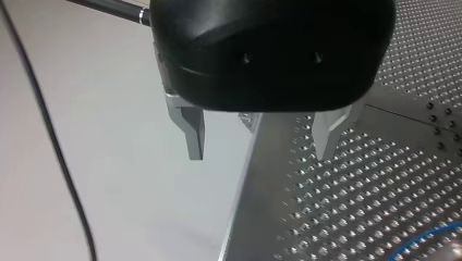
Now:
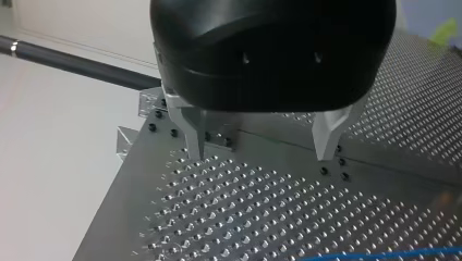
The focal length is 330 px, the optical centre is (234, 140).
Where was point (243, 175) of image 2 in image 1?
[365, 145]
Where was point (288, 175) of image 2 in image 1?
[406, 147]
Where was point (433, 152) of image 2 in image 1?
out of view
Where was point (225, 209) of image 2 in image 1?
[352, 174]
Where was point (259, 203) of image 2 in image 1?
[383, 172]
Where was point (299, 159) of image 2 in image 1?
[415, 132]
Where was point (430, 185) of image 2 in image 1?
out of view
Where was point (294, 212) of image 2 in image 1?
[416, 182]
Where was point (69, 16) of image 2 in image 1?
out of view
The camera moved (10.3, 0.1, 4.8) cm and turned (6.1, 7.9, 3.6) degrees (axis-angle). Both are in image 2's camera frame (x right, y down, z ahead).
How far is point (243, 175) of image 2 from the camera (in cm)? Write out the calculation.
Match in image 1: (365, 145)
Lens distortion: small
With the camera's turn undone = (365, 145) rotated by (-6.1, -7.9, -3.6) degrees = (316, 173)
Disparity in x = 316 - 243 = 73 px
Pixels from centre = 316 - 234 = 82 px
Depth = (focal length × move right - pixels from centre × move ahead) / disparity = (330 × 10.3 - 82 × 4.8) / 73 = (3399 - 393.6) / 73 = 3005.4 / 73 = 41.2 cm
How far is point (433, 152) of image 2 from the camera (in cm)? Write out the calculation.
Match in image 1: out of view, so can't triangulate
Depth by eye ≈ 56.6 cm
